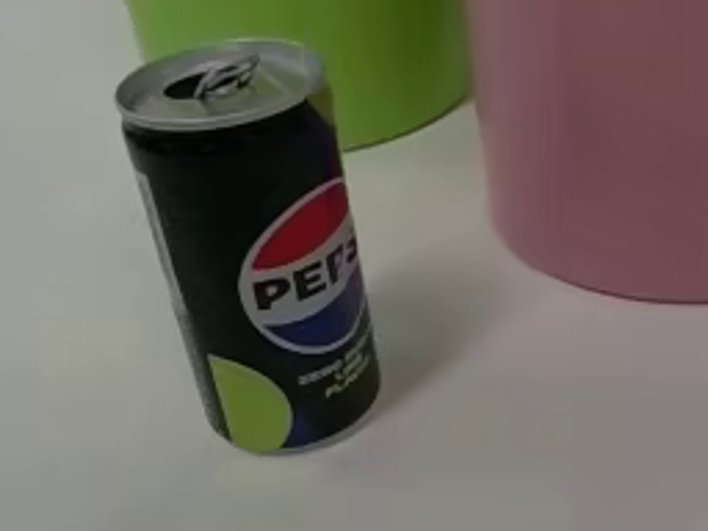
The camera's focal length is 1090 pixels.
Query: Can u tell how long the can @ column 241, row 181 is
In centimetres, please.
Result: 11.1 centimetres
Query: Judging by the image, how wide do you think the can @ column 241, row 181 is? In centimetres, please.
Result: 4.8 centimetres
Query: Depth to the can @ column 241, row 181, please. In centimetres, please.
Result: 25.7 centimetres
